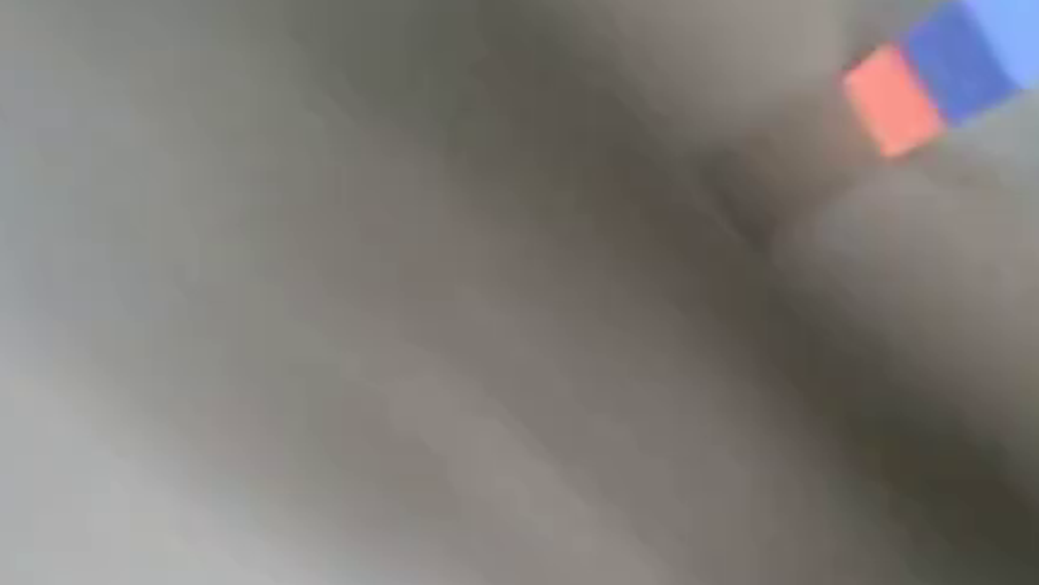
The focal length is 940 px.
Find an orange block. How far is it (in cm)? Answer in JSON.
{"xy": [888, 97], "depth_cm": 56.3}
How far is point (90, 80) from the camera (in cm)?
47.8
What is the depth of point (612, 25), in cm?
55.3
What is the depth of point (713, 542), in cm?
55.7
